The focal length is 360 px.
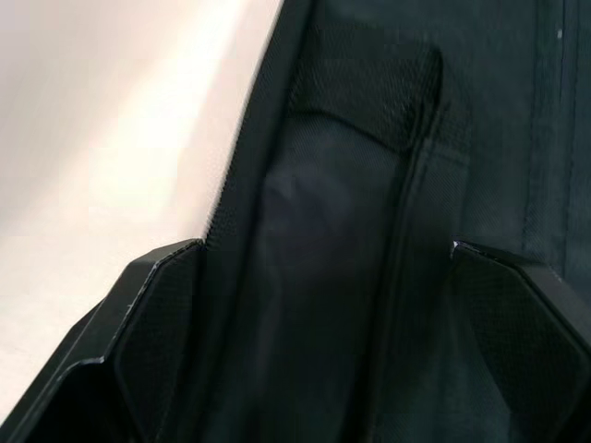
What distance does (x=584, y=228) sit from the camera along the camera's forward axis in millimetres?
101

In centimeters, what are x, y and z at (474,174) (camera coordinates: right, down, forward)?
(5.4, -1.4, 10.9)

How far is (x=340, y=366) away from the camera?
0.096 metres

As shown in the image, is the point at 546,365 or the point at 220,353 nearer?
the point at 546,365

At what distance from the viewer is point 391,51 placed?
0.120m

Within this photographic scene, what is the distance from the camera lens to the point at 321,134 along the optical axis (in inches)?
4.38

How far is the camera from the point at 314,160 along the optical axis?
109 millimetres

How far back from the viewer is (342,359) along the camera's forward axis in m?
0.096

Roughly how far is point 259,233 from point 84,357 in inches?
2.27

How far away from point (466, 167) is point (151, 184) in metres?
0.093

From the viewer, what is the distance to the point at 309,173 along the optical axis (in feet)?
0.356

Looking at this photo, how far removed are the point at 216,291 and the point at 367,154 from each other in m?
0.057

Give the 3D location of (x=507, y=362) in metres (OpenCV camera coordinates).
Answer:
(0.046, 0.030, 0.077)

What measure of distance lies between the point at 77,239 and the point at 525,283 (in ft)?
0.382

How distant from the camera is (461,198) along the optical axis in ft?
0.353

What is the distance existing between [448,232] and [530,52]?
0.262 ft

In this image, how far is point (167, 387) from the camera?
72 mm

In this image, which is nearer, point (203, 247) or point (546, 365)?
point (546, 365)

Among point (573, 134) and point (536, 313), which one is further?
point (573, 134)

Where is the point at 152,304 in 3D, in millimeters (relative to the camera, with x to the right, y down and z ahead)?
(-28, 16, 71)
